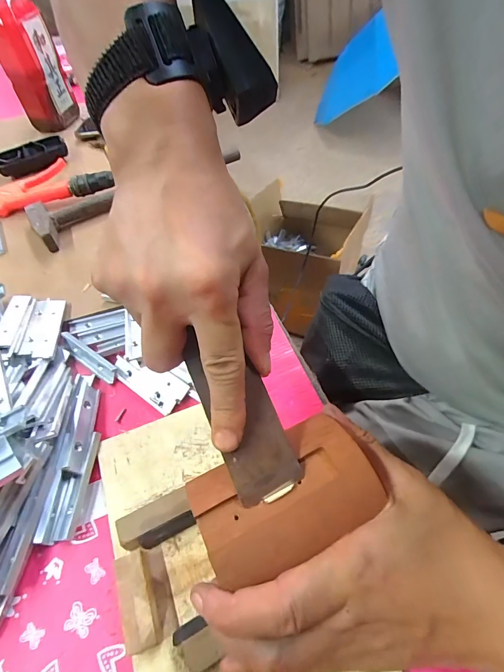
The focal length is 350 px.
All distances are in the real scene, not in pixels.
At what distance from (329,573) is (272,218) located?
43.19 inches

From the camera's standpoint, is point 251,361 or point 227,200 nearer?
point 227,200

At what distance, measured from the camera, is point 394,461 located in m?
0.22

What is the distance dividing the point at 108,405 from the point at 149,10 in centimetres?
28.5

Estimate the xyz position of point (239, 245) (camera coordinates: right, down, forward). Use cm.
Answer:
(-0.7, -4.6, 17.8)

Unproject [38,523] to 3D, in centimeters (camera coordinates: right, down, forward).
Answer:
(-15.7, 13.7, 25.0)

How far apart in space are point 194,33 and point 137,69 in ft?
0.18

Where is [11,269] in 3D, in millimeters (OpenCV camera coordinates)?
(-296, -82, 419)

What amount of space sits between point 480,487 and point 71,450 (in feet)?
1.25

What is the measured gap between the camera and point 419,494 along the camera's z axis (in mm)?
201

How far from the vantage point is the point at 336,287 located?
1.496ft

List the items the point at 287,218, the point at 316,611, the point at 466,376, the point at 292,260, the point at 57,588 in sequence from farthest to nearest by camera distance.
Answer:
the point at 287,218 > the point at 292,260 > the point at 466,376 > the point at 57,588 > the point at 316,611

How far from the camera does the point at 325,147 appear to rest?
166.8cm

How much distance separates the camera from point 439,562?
17.9cm

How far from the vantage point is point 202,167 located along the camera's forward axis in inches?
7.35

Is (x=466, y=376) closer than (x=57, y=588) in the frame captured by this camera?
No

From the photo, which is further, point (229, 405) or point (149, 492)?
point (149, 492)

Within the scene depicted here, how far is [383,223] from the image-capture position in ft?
4.70

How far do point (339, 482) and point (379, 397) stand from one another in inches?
8.71

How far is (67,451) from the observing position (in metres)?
0.28

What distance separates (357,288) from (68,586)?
1.342ft

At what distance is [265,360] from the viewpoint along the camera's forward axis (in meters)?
0.21

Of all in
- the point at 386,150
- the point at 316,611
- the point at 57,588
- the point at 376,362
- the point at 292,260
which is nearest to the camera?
the point at 316,611
